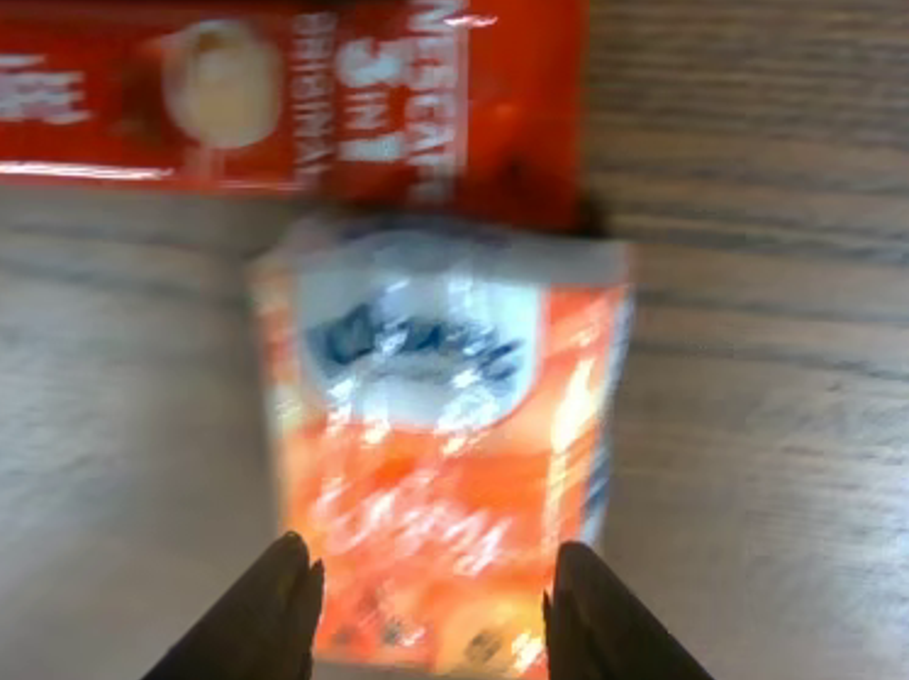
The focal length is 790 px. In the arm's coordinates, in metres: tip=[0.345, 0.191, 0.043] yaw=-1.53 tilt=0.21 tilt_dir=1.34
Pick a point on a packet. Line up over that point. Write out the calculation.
Packet: pixel (442, 320)
Going straight down, the gripper lands at: (458, 469)
Offset right in the picture ≈ -0.003 m
Offset up in the picture ≈ 0.023 m
Picture right, in the arm's axes = (cos(yaw), sin(yaw)) = (cos(-1.53), sin(-1.53)) = (0.041, -0.999)
Picture up, in the arm's axes = (-sin(yaw), cos(yaw)) = (0.999, 0.041)
Move = offset right × picture right + offset up × picture up = -0.003 × (0.041, -0.999) + 0.023 × (0.999, 0.041) = (0.023, 0.004) m
Target = tip + move = (0.345, 0.191) + (0.023, 0.004) = (0.368, 0.195) m
Length of the move = √(0.023² + 0.004²) = 0.023 m
Already lined up (within 0.02 m)? 0.023 ≥ 0.02, so no
